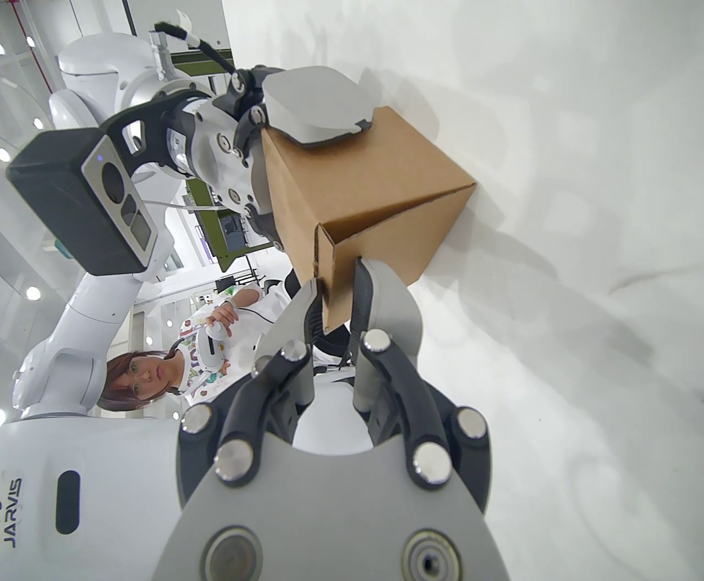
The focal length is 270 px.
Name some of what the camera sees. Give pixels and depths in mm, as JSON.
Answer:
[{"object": "carton", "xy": [379, 181], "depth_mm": 115}]

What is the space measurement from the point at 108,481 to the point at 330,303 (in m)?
0.415

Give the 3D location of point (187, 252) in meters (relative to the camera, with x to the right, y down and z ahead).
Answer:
(-3.290, -0.548, 5.445)

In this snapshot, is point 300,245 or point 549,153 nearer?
point 549,153

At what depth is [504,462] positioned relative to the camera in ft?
0.559

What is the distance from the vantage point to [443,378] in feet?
0.687

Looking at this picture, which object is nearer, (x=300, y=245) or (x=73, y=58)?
(x=300, y=245)

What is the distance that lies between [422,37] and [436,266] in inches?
4.80

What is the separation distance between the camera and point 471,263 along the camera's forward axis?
0.142 m

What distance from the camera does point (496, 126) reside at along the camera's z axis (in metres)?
0.103

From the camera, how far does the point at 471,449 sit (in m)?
0.061

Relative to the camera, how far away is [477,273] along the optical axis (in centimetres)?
14.0

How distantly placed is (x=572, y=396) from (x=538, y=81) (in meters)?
0.130

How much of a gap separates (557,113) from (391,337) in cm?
9.6

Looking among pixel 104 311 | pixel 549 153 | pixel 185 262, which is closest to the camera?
pixel 549 153

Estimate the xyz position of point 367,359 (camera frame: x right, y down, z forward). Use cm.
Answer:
(0.7, 2.6, 8.3)

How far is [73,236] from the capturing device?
11.3cm

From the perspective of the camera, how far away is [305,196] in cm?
10.7
